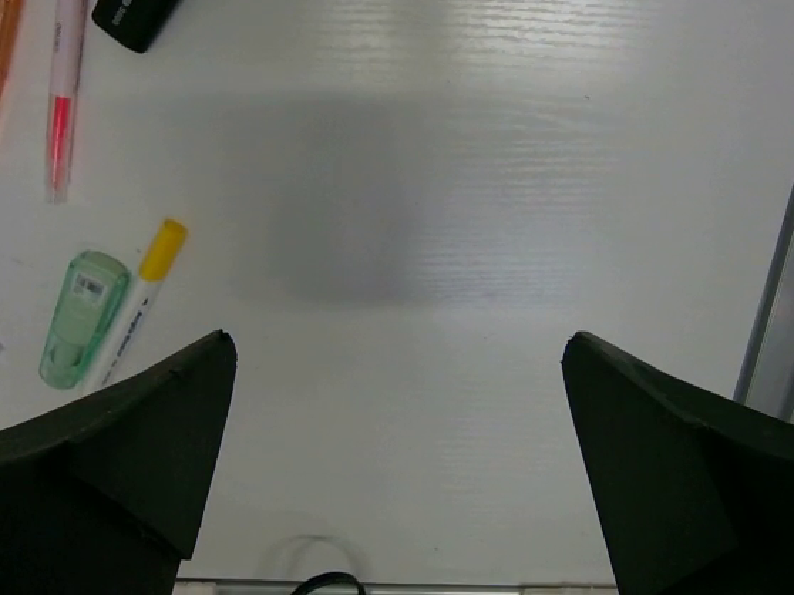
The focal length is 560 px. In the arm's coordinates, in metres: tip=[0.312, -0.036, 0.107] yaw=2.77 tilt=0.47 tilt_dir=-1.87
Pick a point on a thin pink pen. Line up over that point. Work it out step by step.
Thin pink pen: at (67, 64)
Spot straight below the gripper: (411, 206)
Error right in the picture ~ -0.148 m
Error up in the picture ~ 0.066 m
Picture right, in the arm's axes = (cos(yaw), sin(yaw)) = (cos(2.77), sin(2.77)) = (-0.932, 0.363)
Picture up, in the arm's axes = (-sin(yaw), cos(yaw)) = (-0.363, -0.932)
Move = error right * picture right + error up * picture up = -0.148 * (-0.932, 0.363) + 0.066 * (-0.363, -0.932) = (0.114, -0.115) m
Goal = tip + move = (0.312, -0.036) + (0.114, -0.115) = (0.426, -0.151) m
Length of the move = sqrt(0.114**2 + (-0.115)**2) = 0.162 m
Already lined up (within 0.02 m)? 0.162 >= 0.02, so no
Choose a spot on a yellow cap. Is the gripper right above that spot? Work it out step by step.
Yellow cap: at (168, 239)
Spot straight below the gripper: (411, 206)
Error right in the picture ~ -0.117 m
Error up in the picture ~ -0.014 m
Picture right, in the arm's axes = (cos(yaw), sin(yaw)) = (cos(2.77), sin(2.77)) = (-0.932, 0.363)
Picture up, in the arm's axes = (-sin(yaw), cos(yaw)) = (-0.363, -0.932)
Move = error right * picture right + error up * picture up = -0.117 * (-0.932, 0.363) + (-0.014) * (-0.363, -0.932) = (0.114, -0.029) m
Goal = tip + move = (0.312, -0.036) + (0.114, -0.029) = (0.426, -0.065) m
Length of the move = sqrt(0.114**2 + (-0.029)**2) = 0.118 m
Lined up (within 0.02 m)? 0.118 >= 0.02, so no
